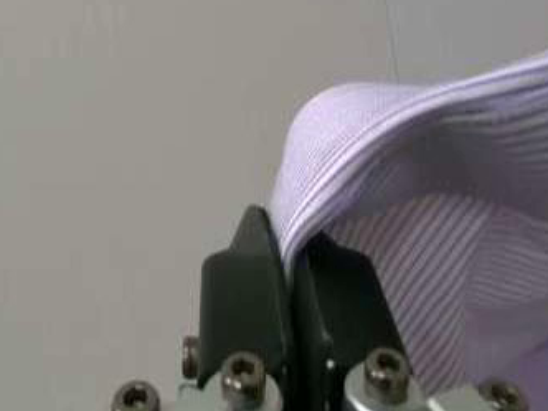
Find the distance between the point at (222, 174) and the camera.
roughly 21.4 inches
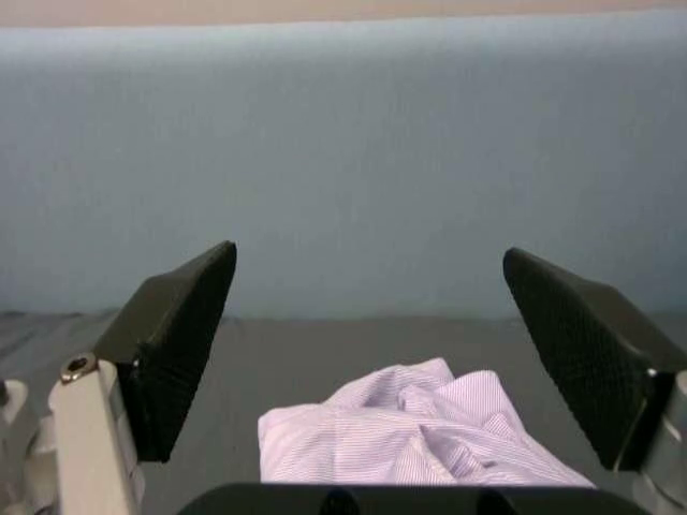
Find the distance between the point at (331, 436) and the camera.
roughly 13.7 inches
